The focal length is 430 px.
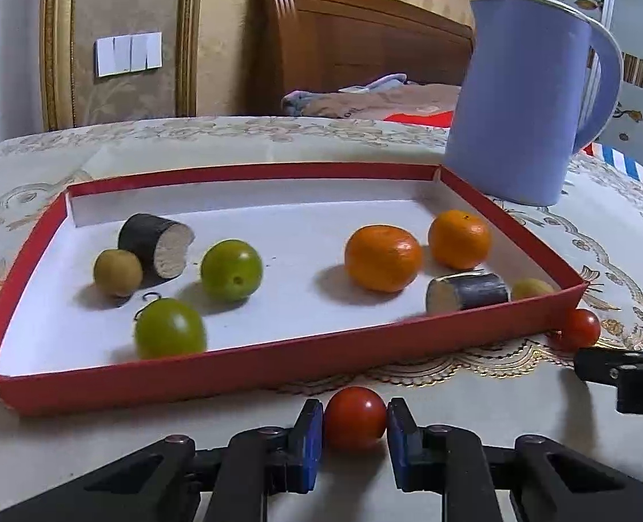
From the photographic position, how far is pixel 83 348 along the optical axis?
0.635 ft

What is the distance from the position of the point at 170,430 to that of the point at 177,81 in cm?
103.3

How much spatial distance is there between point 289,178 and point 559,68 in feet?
1.010

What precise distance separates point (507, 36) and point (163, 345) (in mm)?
428

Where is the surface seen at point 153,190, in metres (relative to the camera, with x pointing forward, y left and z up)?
(0.306, 0.128, 0.055)

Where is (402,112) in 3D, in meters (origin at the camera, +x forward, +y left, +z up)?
(1.197, -0.230, 0.441)

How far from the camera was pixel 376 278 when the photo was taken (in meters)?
0.242

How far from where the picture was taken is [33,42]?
0.664 metres

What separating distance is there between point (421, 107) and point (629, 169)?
1.156m

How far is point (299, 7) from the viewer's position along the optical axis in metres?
1.163

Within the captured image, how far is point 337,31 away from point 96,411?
145.5 centimetres

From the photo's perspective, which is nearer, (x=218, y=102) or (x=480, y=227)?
(x=480, y=227)

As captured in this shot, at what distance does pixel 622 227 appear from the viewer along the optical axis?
0.421m

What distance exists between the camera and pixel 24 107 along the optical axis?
755mm

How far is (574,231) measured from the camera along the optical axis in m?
0.380

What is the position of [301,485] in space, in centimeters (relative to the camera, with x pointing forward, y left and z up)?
(9.2, 0.6, -5.3)

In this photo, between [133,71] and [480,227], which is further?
[133,71]

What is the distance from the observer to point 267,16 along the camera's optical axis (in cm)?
110.4

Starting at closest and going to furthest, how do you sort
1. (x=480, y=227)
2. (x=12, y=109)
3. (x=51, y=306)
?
1. (x=51, y=306)
2. (x=480, y=227)
3. (x=12, y=109)

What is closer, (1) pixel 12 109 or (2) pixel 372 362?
(2) pixel 372 362

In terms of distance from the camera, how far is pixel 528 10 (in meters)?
0.349

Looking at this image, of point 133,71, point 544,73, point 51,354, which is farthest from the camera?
point 133,71

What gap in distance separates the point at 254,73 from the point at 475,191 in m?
1.077
